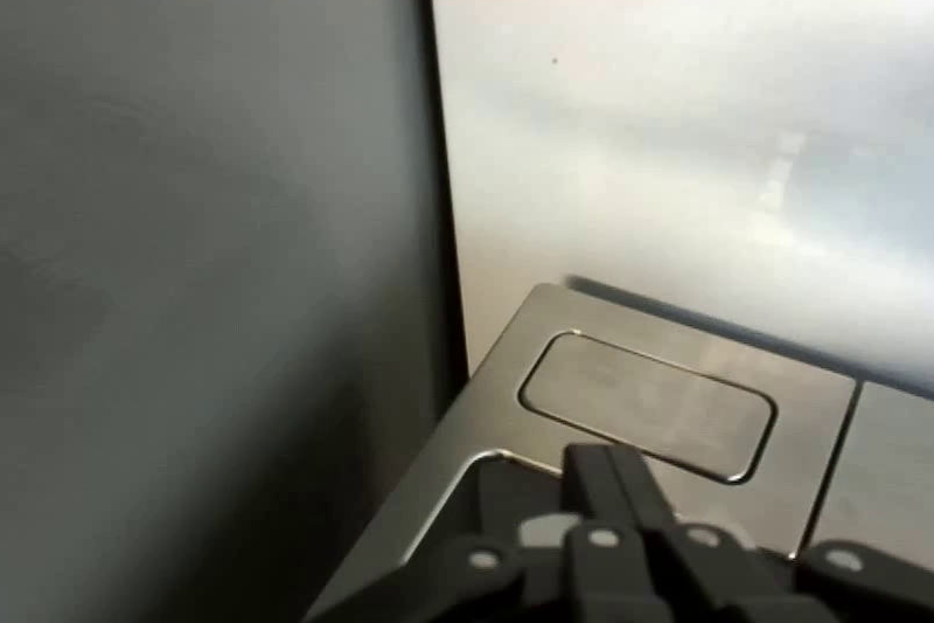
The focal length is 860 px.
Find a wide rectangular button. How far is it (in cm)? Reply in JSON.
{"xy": [648, 407], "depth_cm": 23.3}
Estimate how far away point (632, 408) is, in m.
0.233
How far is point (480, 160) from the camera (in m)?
0.262
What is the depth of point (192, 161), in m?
0.201
